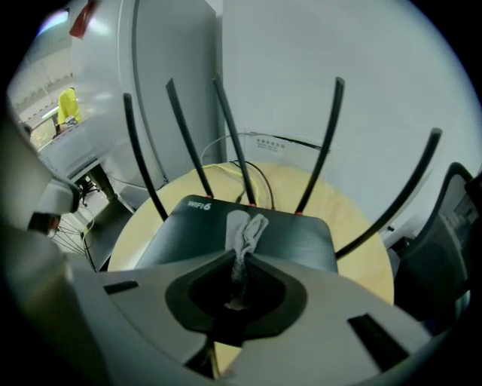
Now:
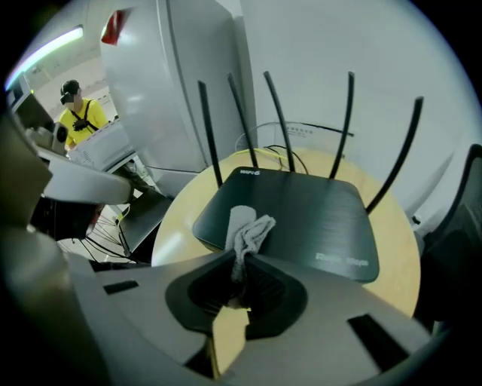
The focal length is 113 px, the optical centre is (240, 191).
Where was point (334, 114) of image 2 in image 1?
[312, 127]
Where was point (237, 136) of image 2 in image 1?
[205, 145]
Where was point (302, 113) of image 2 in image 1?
[275, 125]
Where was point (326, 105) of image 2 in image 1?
[302, 118]
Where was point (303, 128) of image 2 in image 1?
[274, 141]
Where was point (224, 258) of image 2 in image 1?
on the gripper
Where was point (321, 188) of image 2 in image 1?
[281, 232]
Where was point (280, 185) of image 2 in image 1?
hidden
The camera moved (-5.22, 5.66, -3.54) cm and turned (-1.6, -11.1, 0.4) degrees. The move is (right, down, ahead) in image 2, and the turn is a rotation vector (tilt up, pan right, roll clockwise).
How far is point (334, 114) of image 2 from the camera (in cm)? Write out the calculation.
In image 1: (312, 127)
Lens distortion: too large to triangulate
Estimated depth ≈ 28.7 cm
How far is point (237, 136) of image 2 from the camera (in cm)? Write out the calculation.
In image 1: (205, 145)
Lens distortion: small
With the camera's turn undone = (205, 145) rotated by (1.6, 11.1, -0.4) degrees = (227, 143)
Parallax in x = 227 − 237 = -10 px
Pixels from centre = 227 − 240 = -13 px
Depth = (focal length × move right − pixels from centre × move ahead) / parallax = (113 × (-5.22) − (-13) × (-3.54)) / (-10) = (-589.86 − 46.02) / (-10) = -635.88 / (-10) = 63.6 cm
